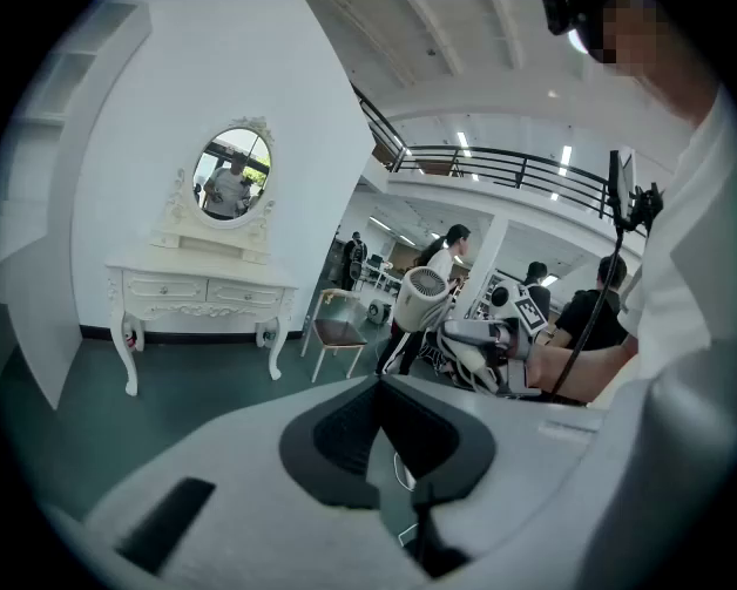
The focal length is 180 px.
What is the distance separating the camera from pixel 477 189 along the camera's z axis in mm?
2601

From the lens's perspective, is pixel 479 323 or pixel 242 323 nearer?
pixel 479 323

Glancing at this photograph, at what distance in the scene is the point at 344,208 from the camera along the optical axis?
1.574m

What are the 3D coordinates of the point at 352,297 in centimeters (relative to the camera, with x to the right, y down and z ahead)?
(-15.3, 2.3, 170.1)

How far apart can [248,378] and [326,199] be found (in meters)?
1.521

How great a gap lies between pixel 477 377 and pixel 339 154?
1706 millimetres

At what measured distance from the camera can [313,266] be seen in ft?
5.335

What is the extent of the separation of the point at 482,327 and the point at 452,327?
44 millimetres

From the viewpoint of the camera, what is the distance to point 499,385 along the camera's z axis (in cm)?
19.6

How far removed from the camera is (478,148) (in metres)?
2.578

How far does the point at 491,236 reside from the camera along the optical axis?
2510 mm

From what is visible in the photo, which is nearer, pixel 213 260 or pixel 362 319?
pixel 213 260

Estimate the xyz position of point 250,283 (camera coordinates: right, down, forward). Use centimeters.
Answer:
(-62.8, -6.1, 84.7)

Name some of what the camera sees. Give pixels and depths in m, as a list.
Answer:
- dryer (419, 298): 0.237 m

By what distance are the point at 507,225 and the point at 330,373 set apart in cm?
330.3

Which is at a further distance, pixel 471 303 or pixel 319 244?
pixel 471 303

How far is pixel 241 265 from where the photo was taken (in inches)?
36.16

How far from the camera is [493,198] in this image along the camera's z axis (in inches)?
96.80
